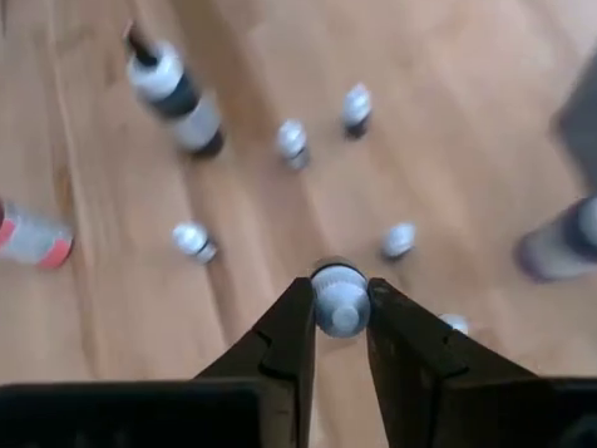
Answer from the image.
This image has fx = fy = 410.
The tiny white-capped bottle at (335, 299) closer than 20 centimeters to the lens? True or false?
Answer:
true
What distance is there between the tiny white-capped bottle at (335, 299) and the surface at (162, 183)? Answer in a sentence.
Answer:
Going straight from the tiny white-capped bottle at (335, 299) to the surface at (162, 183) covers 25.6 centimeters.
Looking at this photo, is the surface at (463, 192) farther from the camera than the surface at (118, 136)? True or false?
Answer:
false
